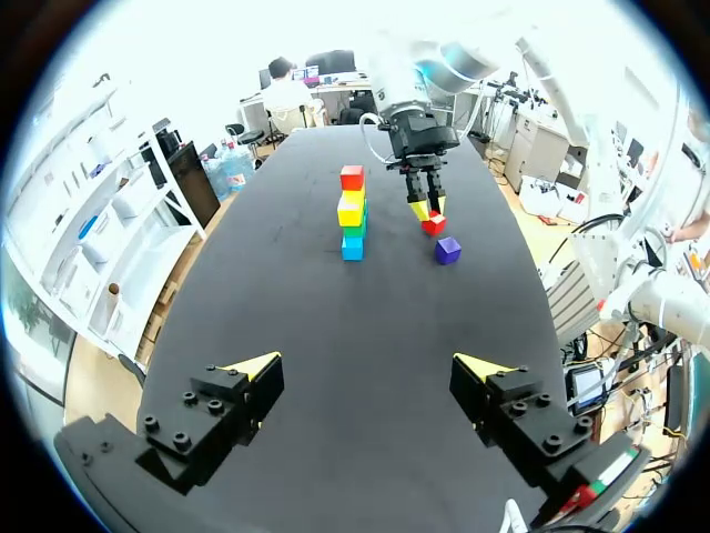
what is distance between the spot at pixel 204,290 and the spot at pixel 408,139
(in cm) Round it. ~44 cm
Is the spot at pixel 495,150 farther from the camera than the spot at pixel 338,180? Yes
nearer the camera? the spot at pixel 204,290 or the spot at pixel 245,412 The spot at pixel 245,412
